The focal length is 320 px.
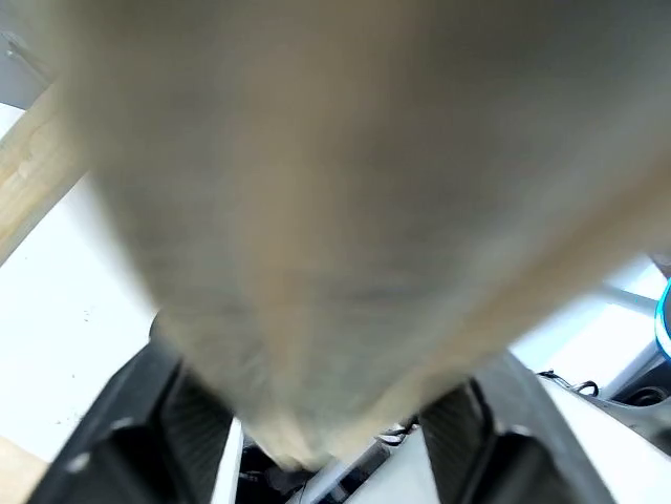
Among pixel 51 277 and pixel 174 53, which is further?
pixel 51 277

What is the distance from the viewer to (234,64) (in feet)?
0.133

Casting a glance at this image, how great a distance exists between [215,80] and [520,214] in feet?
0.138

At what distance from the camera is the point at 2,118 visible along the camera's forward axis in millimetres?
564

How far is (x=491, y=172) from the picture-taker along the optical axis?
1.45 inches

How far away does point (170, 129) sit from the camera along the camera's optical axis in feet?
0.141

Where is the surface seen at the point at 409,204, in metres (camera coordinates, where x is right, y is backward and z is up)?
(0.009, -0.039, 0.008)

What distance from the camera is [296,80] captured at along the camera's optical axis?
0.040 metres

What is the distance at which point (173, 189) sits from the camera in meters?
0.042

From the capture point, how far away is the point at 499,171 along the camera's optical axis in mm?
37

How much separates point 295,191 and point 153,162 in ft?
0.066

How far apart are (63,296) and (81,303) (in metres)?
0.020

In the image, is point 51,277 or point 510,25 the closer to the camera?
point 510,25

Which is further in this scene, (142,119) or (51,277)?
(51,277)

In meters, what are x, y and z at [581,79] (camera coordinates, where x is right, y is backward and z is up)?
(0.028, -0.037, 0.022)

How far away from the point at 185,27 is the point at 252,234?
30 mm

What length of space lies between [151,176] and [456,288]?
0.044 m

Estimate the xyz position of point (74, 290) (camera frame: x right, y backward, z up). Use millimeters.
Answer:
(-335, -406, -28)

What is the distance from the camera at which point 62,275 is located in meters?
0.410

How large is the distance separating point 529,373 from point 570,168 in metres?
0.043

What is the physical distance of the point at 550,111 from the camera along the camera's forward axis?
3.5cm
